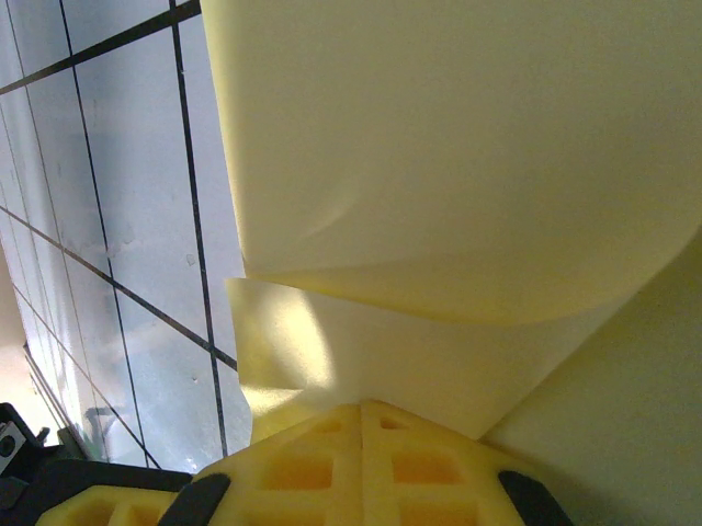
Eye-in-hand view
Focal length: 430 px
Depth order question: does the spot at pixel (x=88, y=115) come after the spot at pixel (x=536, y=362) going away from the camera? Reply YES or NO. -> YES.
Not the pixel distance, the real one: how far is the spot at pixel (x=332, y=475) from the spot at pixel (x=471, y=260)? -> 3.9 centimetres.
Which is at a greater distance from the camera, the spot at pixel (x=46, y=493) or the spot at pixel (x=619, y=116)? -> The spot at pixel (x=46, y=493).
